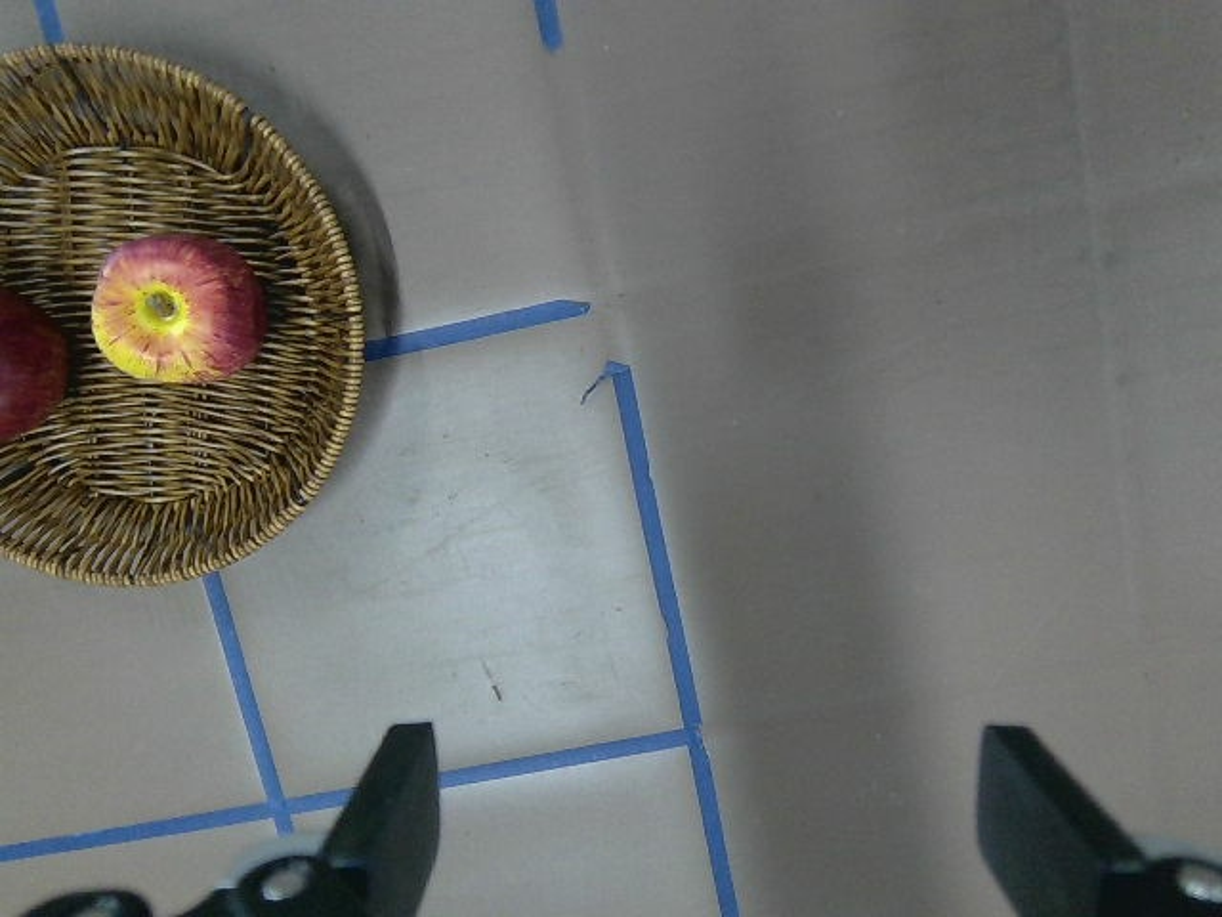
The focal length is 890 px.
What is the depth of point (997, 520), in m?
0.452
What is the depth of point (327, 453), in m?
0.419
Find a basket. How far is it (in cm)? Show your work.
Position in the image: (146, 486)
Edge pixels: (181, 69), (181, 579)
Apparent span = 579 - 69 = 510 px
Physical span ≈ 23.2 cm
Depth = focal length × physical span / apparent span = 890 × 23.2 / 510 = 40.5 cm
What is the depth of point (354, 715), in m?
0.481
